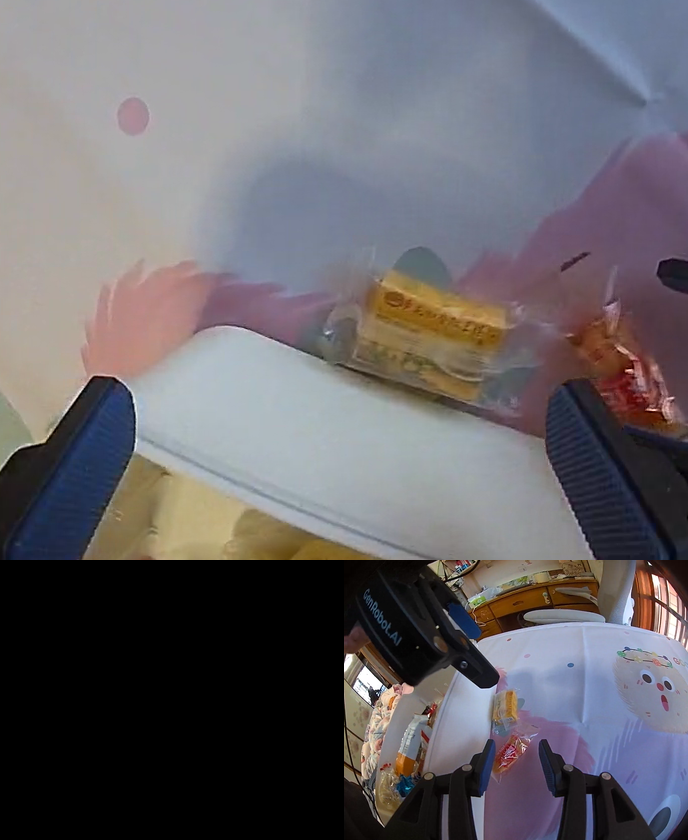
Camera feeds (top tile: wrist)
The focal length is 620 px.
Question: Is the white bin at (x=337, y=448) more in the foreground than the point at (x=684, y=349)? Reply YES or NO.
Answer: YES

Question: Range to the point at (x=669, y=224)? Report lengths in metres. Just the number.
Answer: 0.177

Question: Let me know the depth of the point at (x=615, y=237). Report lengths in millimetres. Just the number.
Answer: 181

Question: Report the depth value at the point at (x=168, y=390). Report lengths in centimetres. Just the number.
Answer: 15.4

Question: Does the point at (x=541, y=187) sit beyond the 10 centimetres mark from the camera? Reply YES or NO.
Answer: YES

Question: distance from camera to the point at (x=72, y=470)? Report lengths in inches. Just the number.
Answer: 3.5

